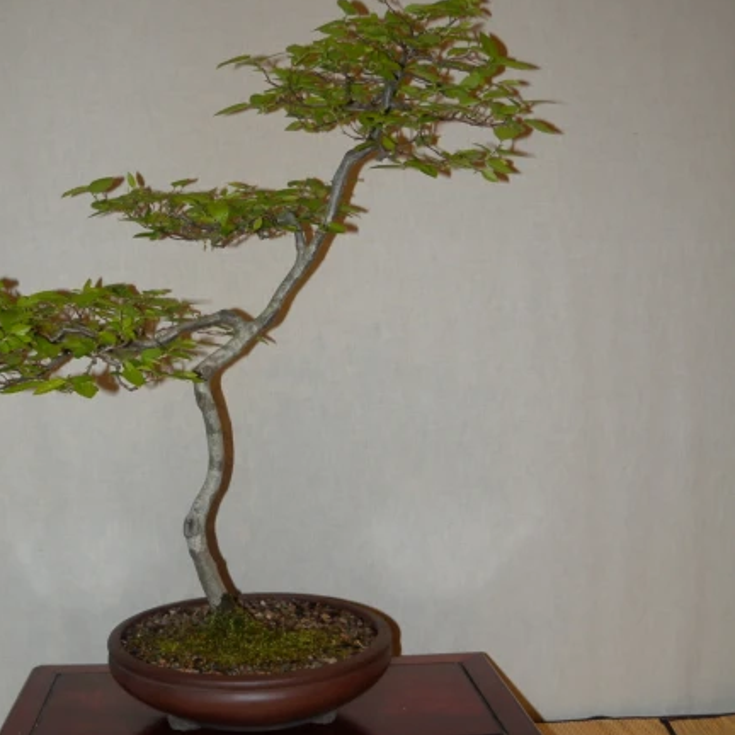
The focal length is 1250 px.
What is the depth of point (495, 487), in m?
1.359
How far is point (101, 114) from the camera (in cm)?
127.9
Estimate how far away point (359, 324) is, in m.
1.323
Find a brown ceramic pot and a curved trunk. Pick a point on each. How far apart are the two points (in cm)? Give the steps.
Brown ceramic pot: pixel (252, 691), depth ≈ 102.5 cm
Curved trunk: pixel (230, 356), depth ≈ 109.8 cm
Offset across the image ≈ 28.3 cm
Depth offset = 109.8 - 102.5 = 7.3 cm
Distance = √(offset across the image² + depth offset²) = √(28.3² + 7.3²) = 29.2 cm
